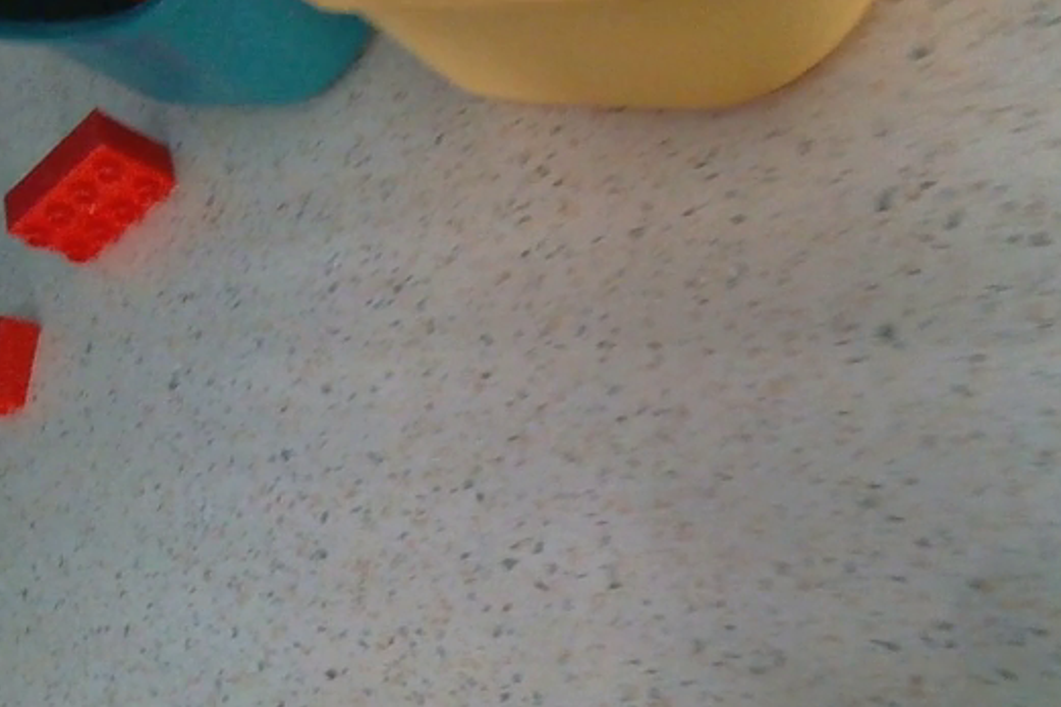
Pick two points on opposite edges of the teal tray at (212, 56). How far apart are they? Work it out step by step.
True size ≈ 12.2 cm
Edge pixels: (5, 39), (369, 39)
Size in the image = 369 − 5 = 364 px
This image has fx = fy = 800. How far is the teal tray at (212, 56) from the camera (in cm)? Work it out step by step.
Depth = focal length × true size ÷ size in the image = 800 × 12.2 ÷ 364 = 26.8 cm
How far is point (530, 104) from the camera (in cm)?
23.8
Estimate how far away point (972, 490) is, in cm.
16.4
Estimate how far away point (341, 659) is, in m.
0.238
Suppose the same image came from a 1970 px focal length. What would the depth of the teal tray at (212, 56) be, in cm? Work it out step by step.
Depth = focal length × true size ÷ size in the image = 1970 × 12.2 ÷ 364 = 66.0 cm
